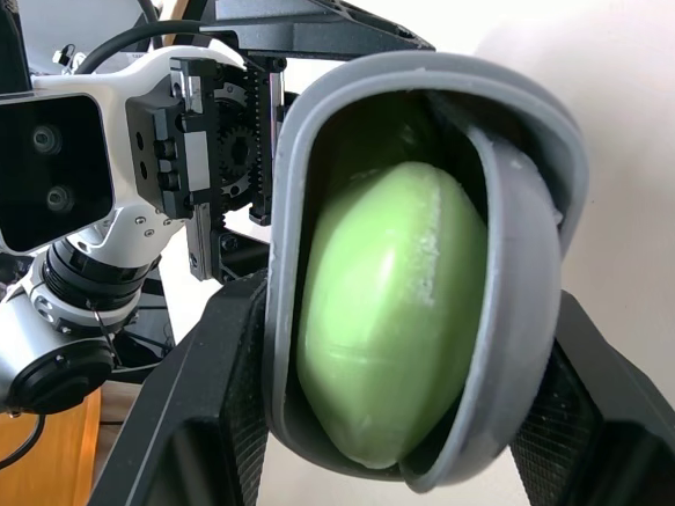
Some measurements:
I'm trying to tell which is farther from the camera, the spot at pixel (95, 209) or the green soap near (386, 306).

the spot at pixel (95, 209)

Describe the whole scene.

A black two-fingered gripper is holding a grey plastic container with a smooth, rounded green object inside, above a pale surface. On the left is a white and black robot arm with exposed gears and cables. A patch of orange-brown surface shows in the lower left corner.

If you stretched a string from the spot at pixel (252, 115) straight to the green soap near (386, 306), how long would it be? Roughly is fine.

127 millimeters

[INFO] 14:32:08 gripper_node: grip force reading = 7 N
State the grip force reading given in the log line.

The grip force reading is 7 N.

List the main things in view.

Grey container, green rounded object, black gripper fingers, white and black robot arm, cables, pale surface

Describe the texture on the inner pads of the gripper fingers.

A fine, grid-like texture

